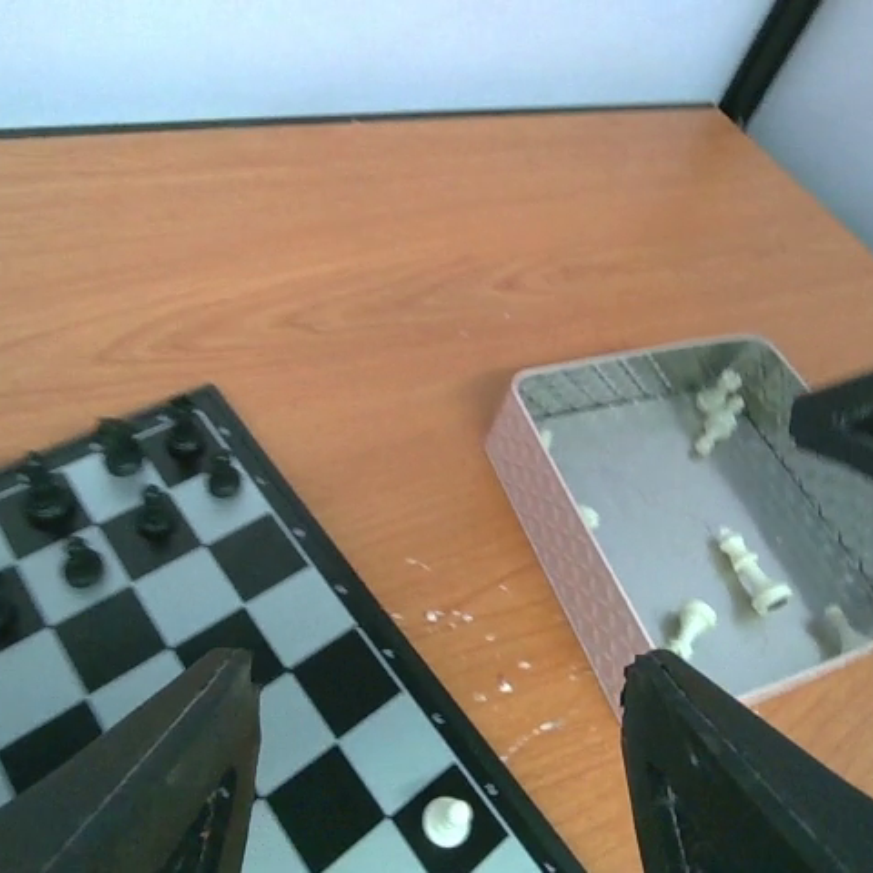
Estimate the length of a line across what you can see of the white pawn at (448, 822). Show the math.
True size ≈ 1.7 cm
Edge pixels: (422, 822), (471, 822)
Apparent size = 471 - 422 = 49 px
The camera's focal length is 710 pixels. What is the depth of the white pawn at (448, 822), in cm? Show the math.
Depth = focal length × true size / apparent size = 710 × 1.7 / 49 = 24.6 cm
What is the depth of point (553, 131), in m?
0.597
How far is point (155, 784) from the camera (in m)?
0.064
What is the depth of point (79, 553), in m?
0.273
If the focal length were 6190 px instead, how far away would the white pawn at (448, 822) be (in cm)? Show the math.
Depth = focal length × true size / apparent size = 6190 × 1.7 / 49 = 214.8 cm
